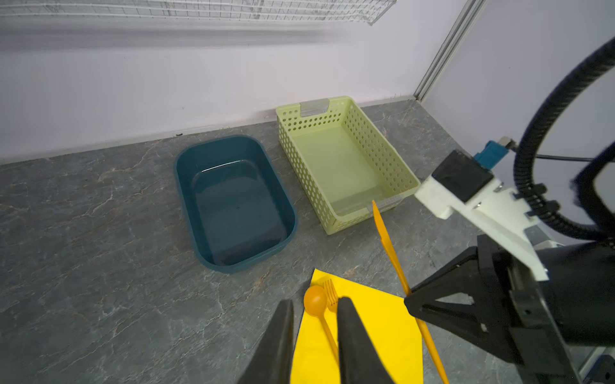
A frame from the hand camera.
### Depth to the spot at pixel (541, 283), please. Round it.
14 centimetres.

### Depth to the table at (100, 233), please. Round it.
36 centimetres.

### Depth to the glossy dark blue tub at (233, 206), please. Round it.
43 centimetres.

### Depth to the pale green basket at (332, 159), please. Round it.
54 centimetres.

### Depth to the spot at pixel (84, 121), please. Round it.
43 centimetres.

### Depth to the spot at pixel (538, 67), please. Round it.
54 centimetres.

